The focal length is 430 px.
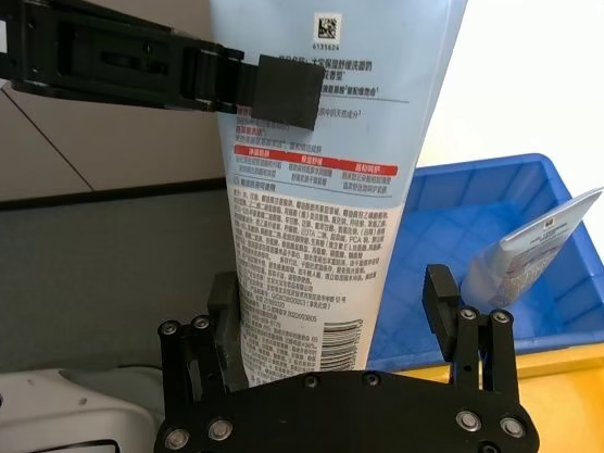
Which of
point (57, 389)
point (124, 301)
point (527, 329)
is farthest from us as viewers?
point (124, 301)

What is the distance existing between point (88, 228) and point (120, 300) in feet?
0.995

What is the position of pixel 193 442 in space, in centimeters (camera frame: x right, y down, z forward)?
(-2.8, 5.5, 10.8)

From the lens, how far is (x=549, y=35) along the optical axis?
54.6 cm

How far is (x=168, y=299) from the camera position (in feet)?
4.109

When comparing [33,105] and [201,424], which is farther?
[33,105]

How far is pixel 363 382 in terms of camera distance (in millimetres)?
120

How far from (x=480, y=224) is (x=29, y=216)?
1.531 meters

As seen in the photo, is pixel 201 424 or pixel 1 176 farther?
pixel 1 176

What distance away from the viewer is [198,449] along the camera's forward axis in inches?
4.18

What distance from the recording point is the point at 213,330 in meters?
0.153

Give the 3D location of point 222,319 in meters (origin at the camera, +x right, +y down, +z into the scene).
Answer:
(-0.030, 0.035, 0.159)

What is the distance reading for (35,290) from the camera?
1.338 m

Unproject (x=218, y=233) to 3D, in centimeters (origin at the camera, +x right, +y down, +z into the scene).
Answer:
(-25.6, 2.1, 133.3)

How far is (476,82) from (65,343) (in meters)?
1.256

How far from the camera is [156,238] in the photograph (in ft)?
4.467

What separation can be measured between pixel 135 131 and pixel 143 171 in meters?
0.192

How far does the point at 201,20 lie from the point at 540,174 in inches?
30.49

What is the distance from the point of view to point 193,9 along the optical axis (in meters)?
0.881

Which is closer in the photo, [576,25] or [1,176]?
[576,25]

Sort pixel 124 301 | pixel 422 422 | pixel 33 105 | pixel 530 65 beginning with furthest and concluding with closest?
pixel 124 301
pixel 33 105
pixel 530 65
pixel 422 422

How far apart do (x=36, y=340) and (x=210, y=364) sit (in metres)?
1.373

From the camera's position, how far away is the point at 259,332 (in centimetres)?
16.7
